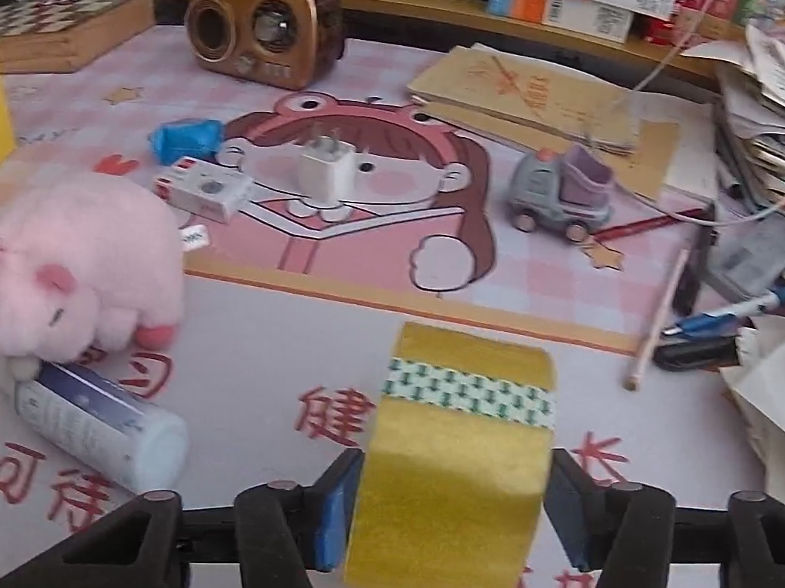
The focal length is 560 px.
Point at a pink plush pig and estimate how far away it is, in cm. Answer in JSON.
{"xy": [77, 271], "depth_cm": 15.8}
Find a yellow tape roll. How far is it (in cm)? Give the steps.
Pixel: (455, 467)
Edge pixels: (365, 455), (543, 493)
Apparent span = √((543 − 365)² + (493 − 455)²) = 182 px
Physical span ≈ 3.8 cm
Depth = focal length × physical span / apparent span = 560 × 3.8 / 182 = 11.7 cm
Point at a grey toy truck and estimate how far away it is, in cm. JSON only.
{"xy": [560, 188], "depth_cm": 30.2}
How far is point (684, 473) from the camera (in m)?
0.223
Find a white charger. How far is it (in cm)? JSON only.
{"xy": [326, 170], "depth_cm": 29.9}
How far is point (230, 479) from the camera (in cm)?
19.4
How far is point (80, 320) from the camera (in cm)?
16.7
